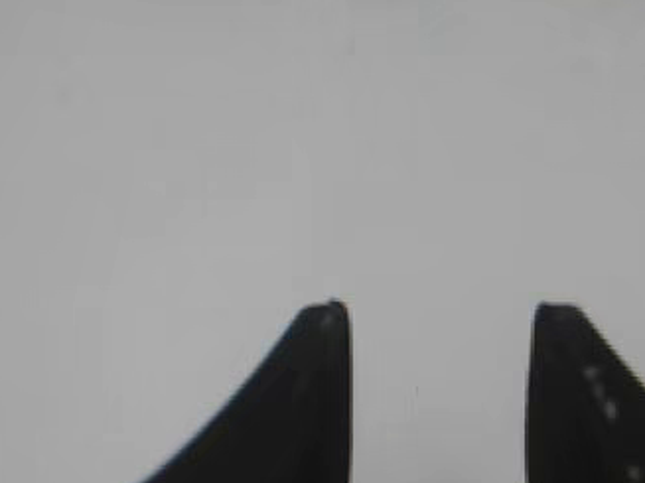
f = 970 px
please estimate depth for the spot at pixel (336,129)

16.3in

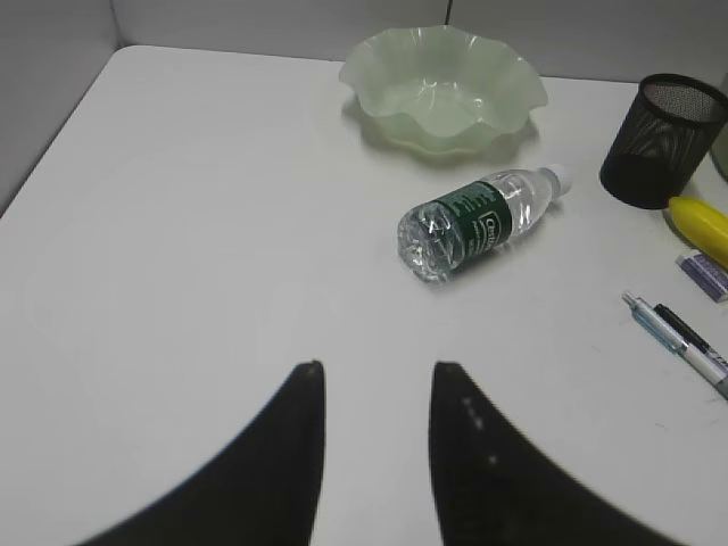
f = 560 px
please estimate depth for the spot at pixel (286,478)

3.0in

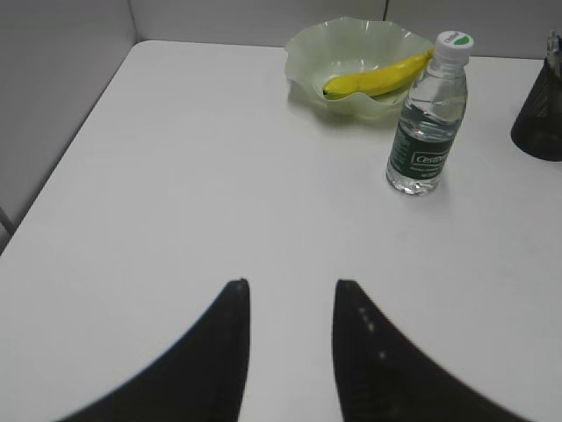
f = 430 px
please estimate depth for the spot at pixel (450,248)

17.3in

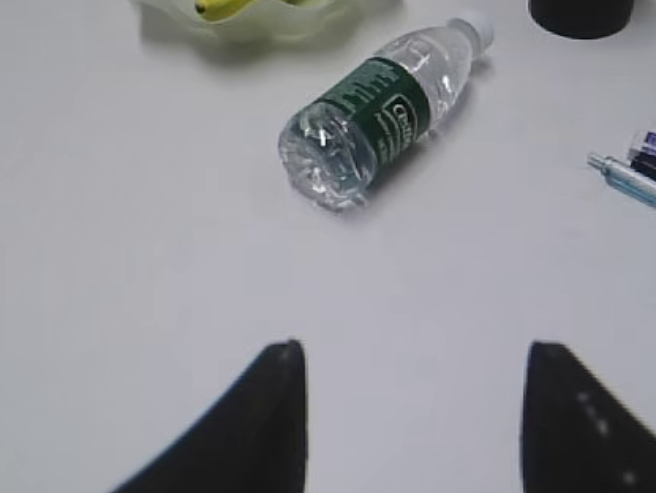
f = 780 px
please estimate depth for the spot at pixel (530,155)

19.1in

